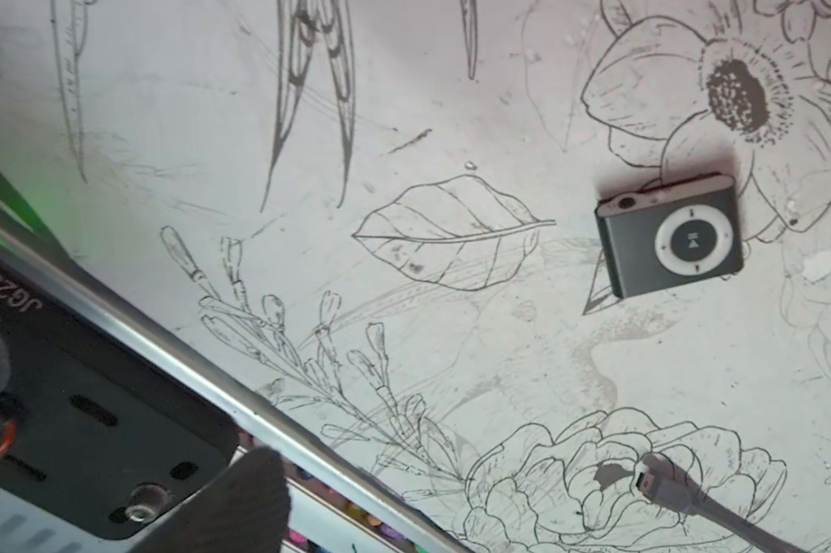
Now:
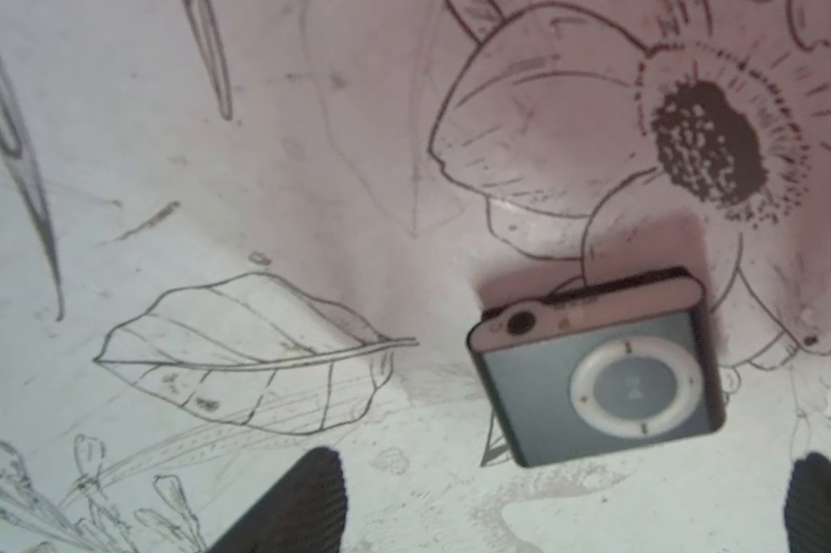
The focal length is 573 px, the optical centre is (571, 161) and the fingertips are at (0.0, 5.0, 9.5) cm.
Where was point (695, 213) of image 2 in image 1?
[727, 138]
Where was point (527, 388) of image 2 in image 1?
[629, 241]
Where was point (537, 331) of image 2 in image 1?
[637, 205]
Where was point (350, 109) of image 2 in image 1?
[540, 74]
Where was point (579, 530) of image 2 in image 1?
[641, 366]
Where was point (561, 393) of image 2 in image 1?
[649, 243]
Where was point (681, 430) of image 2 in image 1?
[718, 269]
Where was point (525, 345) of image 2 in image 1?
[631, 212]
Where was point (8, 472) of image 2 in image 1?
[271, 320]
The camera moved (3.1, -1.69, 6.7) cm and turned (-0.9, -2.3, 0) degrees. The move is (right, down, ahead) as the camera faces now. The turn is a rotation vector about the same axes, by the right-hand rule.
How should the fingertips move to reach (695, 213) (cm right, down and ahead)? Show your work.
Same point in image 1: (727, 138)
Lens distortion: small
With the camera's turn undone = (727, 138) rotated by (0.9, 2.3, 0) degrees = (752, 129)
Disparity in y = 129 - 213 = -84 px
Pixels from centre = 129 - 161 = -32 px
Depth = (focal length * move down - pixels from centre * move ahead) / disparity = (573 * (-1.69) - (-32) * 6.7) / (-84) = (-968.37 - (-214.4)) / (-84) = -753.97 / (-84) = 9.0 cm
Right of the camera = (x - centre x) * depth / focal length = (695 - 571) * 9.0 / 573 = 1.9 cm
Down from the camera = (y - centre y) * depth / focal length = (213 - 161) * 9.0 / 573 = 0.8 cm
Offset = (right, down, depth) - fingertips = (1.9, 0.8, 9.0) - (0.0, 5.0, 9.5) = (1.9, -4.2, -0.5) cm
Between the fingers? no
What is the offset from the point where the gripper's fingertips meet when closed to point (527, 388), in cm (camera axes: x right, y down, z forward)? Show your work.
Same point in image 1: (629, 241)
Lens distortion: small
With the camera's turn undone = (629, 241) rotated by (0.9, 2.3, 0) degrees = (652, 232)
Disparity in y = 232 - 388 = -156 px
Pixels from centre = 232 - 161 = 71 px
Depth = (focal length * move down - pixels from centre * move ahead) / disparity = (573 * (-1.69) - 71 * 6.7) / (-156) = (-968.37 - 475.7) / (-156) = -1444.07 / (-156) = 9.3 cm
Right of the camera ~ -0.7 cm
Down from the camera ~ 3.4 cm
Offset = (right, down, depth) - fingertips = (-0.7, 3.4, 9.3) - (0.0, 5.0, 9.5) = (-0.7, -1.6, -0.2) cm
Between the fingers? maybe
